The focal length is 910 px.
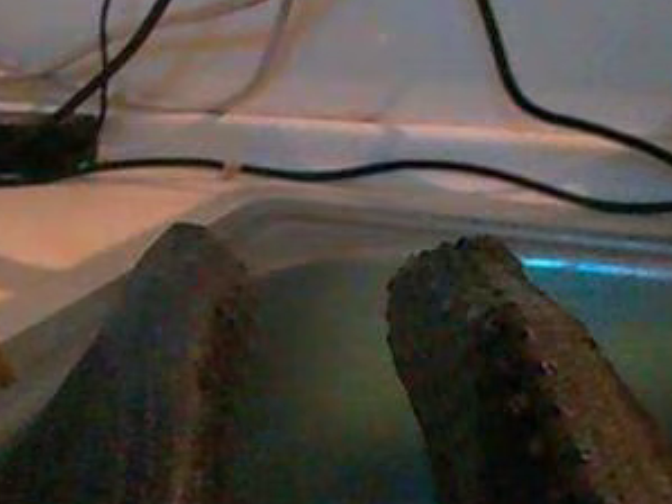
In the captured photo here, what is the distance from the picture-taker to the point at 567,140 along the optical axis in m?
0.49

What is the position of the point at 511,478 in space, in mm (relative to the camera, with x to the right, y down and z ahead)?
(14, 18, 72)

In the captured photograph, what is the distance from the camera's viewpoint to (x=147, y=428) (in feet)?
0.22

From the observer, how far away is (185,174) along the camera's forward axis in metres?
0.55

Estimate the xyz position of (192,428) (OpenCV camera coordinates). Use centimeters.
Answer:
(-1.1, 1.4, 6.9)

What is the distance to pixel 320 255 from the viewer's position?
0.44 metres

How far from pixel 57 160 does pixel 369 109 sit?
0.20 meters

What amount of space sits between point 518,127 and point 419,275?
0.42 m

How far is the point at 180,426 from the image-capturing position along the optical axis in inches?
2.69

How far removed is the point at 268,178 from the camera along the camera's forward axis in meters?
0.55

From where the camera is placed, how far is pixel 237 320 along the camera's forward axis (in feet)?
0.31

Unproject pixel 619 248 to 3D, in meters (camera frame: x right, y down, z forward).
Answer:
(0.133, -0.002, 0.434)

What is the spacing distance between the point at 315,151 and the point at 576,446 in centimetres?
48.2

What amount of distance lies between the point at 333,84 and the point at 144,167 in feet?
0.43

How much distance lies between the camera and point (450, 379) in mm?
85

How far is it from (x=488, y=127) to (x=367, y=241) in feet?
0.38

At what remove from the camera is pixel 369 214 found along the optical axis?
477 millimetres

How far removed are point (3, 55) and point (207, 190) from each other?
191 mm
